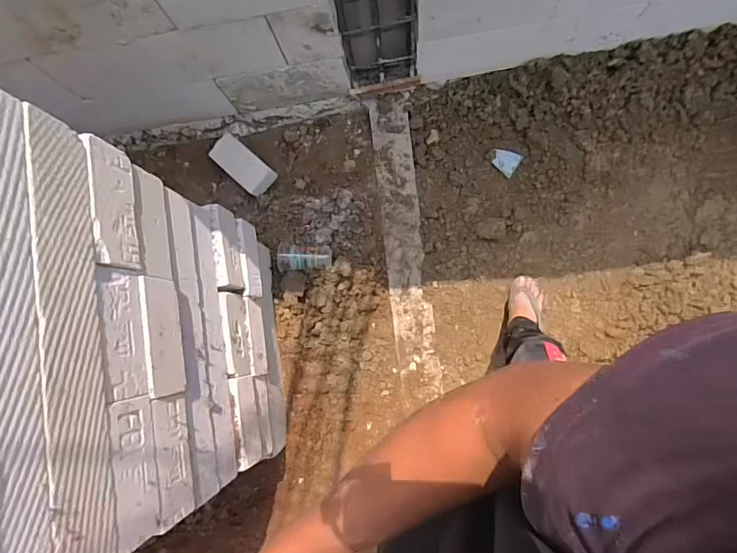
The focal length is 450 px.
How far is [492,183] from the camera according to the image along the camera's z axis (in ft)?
4.411

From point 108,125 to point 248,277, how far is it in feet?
2.208

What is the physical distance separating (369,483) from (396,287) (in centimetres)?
101.3

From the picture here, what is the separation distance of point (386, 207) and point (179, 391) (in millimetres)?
804

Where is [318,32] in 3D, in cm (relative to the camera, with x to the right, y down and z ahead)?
(-11.8, -57.8, 105.8)

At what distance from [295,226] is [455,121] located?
0.571 m

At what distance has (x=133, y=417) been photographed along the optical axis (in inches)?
24.97

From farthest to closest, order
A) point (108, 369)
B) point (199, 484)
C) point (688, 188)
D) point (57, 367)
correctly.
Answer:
point (688, 188), point (199, 484), point (108, 369), point (57, 367)

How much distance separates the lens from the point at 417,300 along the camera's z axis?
1314 mm

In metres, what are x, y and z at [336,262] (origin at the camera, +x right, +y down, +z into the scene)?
(-0.092, -0.039, 1.290)

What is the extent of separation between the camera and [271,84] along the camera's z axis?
1.217 m

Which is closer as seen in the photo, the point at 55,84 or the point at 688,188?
the point at 55,84

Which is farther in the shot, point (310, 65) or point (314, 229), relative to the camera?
point (314, 229)

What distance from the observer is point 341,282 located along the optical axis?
1.315 metres

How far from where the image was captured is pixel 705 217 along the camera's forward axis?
1237 mm

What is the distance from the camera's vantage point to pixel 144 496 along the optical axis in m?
0.622

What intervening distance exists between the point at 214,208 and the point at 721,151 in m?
1.366

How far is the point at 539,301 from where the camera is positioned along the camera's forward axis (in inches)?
49.83

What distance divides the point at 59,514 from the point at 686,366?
605 mm

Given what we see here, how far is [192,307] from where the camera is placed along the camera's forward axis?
0.858 m

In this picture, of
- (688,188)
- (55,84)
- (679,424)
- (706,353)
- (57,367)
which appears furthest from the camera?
(688,188)

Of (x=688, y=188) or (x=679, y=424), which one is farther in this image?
(x=688, y=188)

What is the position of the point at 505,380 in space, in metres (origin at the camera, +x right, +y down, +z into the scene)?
(0.089, 0.067, 0.289)
